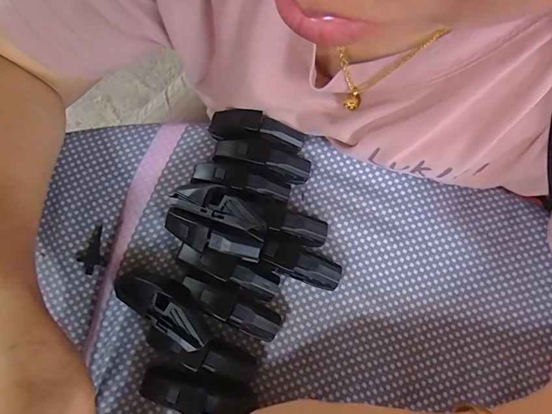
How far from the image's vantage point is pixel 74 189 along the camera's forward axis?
282 mm

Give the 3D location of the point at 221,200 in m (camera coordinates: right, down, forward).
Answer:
(-0.037, -0.004, 0.255)

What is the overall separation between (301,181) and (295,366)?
0.431ft

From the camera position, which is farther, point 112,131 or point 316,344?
point 112,131

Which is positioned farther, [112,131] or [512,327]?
[112,131]

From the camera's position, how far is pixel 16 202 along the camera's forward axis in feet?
0.76

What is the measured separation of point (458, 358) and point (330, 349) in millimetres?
88

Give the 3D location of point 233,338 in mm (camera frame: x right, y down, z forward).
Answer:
(-29, 91, 258)

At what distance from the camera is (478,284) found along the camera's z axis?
0.27m

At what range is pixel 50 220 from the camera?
0.897 ft

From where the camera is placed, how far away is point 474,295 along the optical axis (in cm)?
26.8

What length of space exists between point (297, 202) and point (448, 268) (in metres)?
0.12

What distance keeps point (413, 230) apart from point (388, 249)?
0.081 feet

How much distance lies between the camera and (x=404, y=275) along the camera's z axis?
0.27 m

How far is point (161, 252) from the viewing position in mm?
271

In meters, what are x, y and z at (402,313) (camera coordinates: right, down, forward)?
(0.089, 0.075, 0.263)

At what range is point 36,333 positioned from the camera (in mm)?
194

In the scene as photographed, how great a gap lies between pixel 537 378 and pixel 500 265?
0.08m

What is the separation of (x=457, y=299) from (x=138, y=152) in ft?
0.86

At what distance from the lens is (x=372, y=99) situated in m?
0.25

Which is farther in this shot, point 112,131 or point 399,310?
point 112,131
